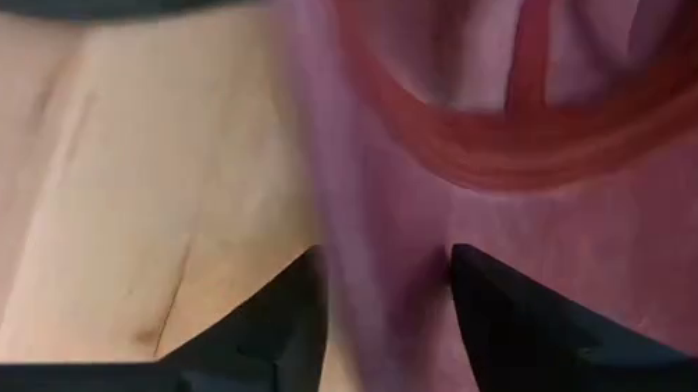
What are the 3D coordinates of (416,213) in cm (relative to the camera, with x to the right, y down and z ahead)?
(2.0, 0.5, 13.1)

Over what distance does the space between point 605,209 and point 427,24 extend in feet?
0.26

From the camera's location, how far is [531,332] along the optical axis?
71 millimetres

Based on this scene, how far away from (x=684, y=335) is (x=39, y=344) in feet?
0.64

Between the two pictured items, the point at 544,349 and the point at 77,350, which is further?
the point at 77,350

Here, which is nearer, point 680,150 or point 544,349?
point 544,349

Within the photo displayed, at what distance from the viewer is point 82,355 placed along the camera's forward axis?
0.434 feet

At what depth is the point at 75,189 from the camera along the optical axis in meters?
0.13

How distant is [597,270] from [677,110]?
56 millimetres

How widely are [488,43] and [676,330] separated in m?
0.11

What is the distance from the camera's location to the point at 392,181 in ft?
0.43

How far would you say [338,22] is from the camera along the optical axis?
5.26 inches

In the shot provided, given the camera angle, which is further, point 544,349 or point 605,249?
point 605,249

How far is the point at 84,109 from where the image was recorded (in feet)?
0.44

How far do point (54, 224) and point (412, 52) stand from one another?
11.8 cm

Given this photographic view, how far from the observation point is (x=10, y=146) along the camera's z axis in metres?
0.13

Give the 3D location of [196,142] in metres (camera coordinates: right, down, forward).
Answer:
(-0.046, -0.016, 0.138)

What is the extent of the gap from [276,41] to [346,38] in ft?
0.08

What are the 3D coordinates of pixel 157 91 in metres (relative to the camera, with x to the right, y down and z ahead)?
(-0.058, -0.032, 0.137)

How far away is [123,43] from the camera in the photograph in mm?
136

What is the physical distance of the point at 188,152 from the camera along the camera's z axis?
0.14m
